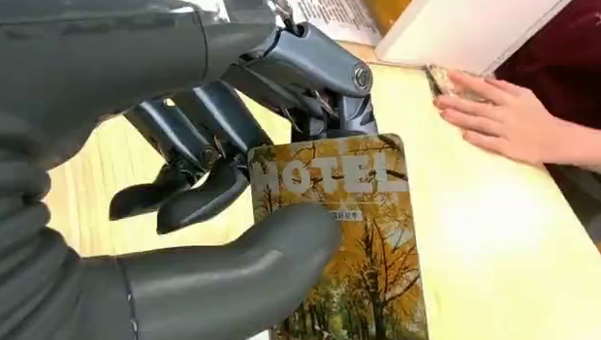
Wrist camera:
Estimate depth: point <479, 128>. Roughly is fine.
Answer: 404 millimeters
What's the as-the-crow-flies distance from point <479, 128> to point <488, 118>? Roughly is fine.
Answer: 13 millimeters
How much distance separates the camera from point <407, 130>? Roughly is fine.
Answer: 369 millimeters
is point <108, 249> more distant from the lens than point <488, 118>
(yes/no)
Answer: no
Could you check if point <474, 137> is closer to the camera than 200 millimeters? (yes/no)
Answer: no
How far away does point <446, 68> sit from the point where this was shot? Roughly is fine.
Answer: 452 millimeters
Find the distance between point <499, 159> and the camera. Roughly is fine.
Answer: 415 millimeters
